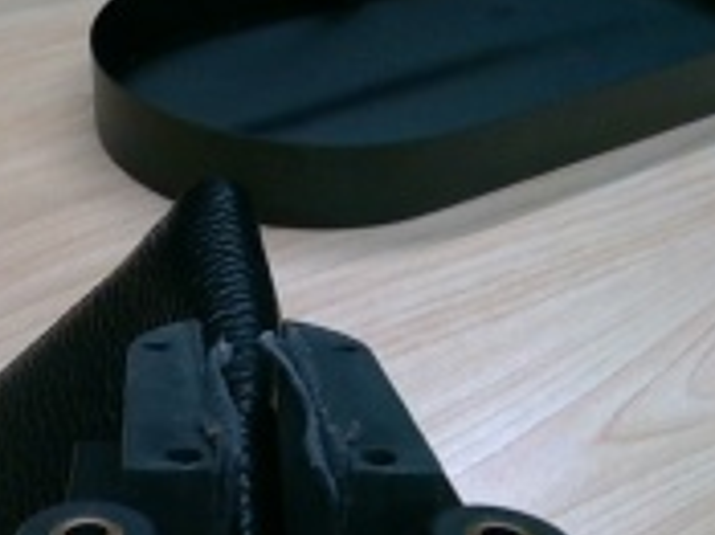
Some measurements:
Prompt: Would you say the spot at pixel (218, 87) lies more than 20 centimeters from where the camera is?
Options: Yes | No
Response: Yes

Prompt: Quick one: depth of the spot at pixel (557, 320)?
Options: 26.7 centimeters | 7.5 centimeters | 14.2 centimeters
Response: 26.7 centimeters

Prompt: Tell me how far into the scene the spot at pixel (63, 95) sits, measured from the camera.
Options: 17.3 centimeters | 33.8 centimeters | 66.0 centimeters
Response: 33.8 centimeters

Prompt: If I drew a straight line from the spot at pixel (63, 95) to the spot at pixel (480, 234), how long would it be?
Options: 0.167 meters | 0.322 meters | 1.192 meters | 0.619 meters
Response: 0.167 meters

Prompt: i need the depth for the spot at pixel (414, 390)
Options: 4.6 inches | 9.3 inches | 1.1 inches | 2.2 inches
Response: 9.3 inches

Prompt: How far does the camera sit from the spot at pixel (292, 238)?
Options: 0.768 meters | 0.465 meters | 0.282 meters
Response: 0.282 meters

